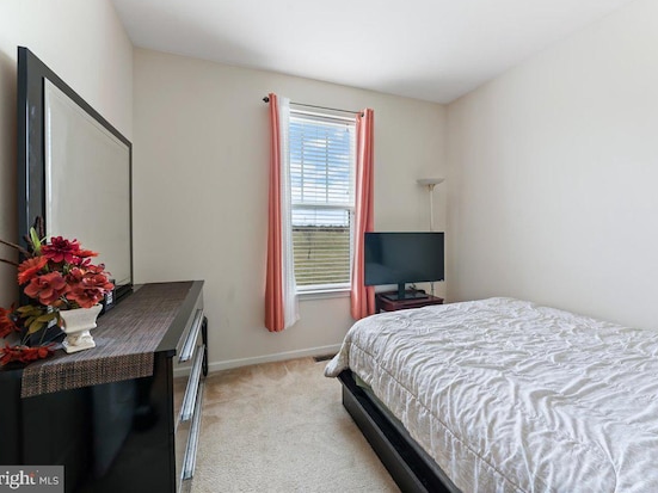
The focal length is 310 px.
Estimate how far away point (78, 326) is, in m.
1.017
